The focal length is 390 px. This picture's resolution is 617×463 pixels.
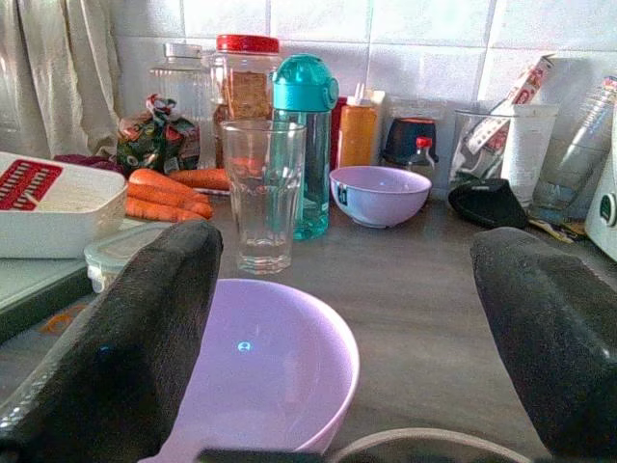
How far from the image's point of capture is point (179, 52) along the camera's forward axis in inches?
27.59

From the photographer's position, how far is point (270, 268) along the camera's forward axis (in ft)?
1.30

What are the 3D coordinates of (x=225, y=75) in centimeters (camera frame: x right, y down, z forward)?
(-13.6, -25.3, 64.3)

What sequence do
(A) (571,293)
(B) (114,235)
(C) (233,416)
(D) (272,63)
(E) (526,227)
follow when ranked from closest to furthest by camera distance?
(A) (571,293), (C) (233,416), (B) (114,235), (E) (526,227), (D) (272,63)

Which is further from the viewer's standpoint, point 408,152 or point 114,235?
point 408,152

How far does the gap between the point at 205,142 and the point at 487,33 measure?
1.605ft

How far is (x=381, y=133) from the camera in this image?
24.80 inches

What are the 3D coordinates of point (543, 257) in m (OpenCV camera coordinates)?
(0.047, 0.006, 0.077)

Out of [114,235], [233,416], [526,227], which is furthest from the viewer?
[526,227]

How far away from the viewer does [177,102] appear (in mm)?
722

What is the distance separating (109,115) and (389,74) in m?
0.59

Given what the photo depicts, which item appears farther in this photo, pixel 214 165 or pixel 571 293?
pixel 214 165

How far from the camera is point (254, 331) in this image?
24.9cm

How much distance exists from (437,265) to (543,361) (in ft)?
1.23

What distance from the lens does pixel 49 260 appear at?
35.8 cm

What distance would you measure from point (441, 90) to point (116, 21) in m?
0.65

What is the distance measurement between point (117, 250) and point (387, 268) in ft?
0.86

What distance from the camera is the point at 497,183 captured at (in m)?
0.53

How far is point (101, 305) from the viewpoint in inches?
2.44

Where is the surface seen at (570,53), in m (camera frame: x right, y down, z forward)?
(0.379, -0.253, 0.560)

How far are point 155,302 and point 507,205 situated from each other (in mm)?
559

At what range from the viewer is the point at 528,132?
21.27 inches

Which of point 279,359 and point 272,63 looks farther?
point 272,63
